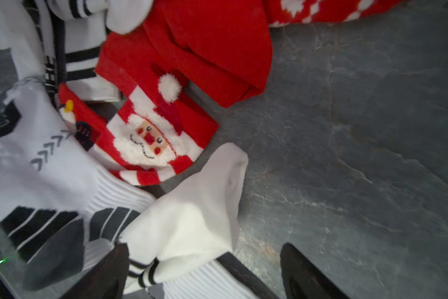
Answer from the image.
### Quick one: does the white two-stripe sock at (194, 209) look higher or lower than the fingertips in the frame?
In the frame, the white two-stripe sock at (194, 209) appears higher than the fingertips.

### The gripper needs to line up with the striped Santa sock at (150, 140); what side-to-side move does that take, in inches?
Roughly 1.8 inches left.

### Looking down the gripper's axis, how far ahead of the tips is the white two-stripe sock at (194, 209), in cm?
About 3.0 centimeters.

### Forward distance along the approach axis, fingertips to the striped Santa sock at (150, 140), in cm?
Estimated 7.7 centimeters.

